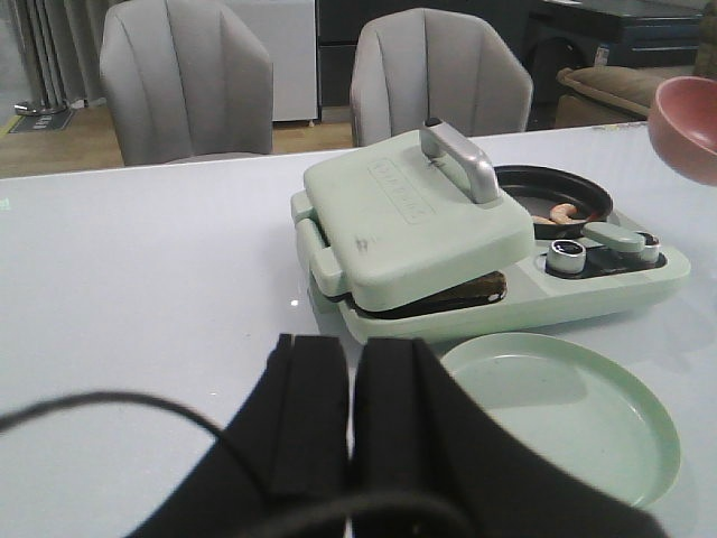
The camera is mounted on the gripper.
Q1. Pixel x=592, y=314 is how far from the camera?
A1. 0.516 meters.

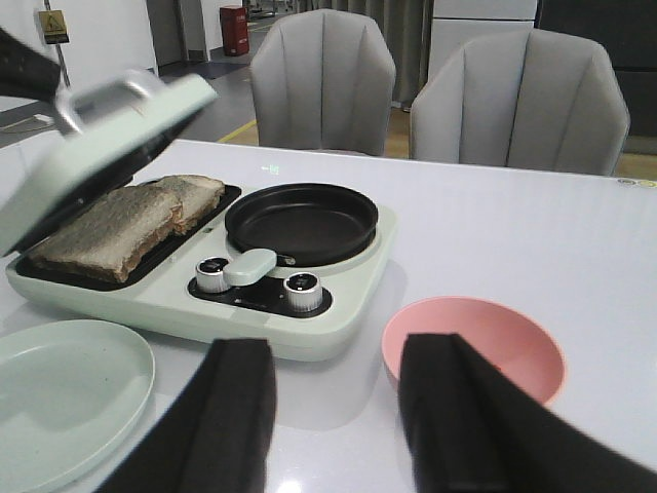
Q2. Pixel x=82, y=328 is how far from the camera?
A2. 0.469 meters.

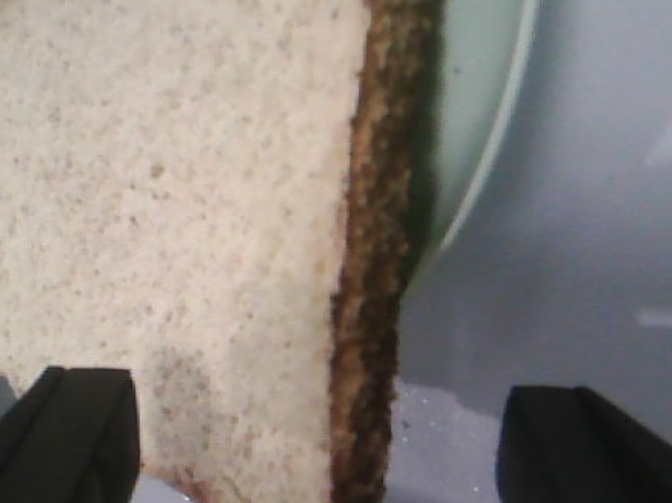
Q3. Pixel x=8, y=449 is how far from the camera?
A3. 0.087 meters.

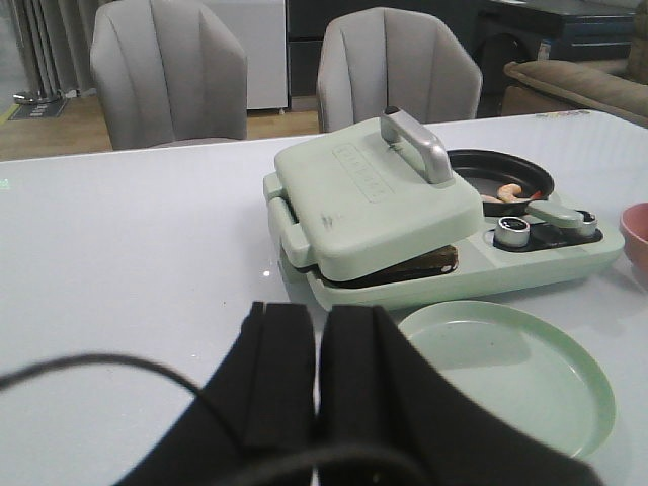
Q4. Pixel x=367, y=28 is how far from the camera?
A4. 1.420 meters.

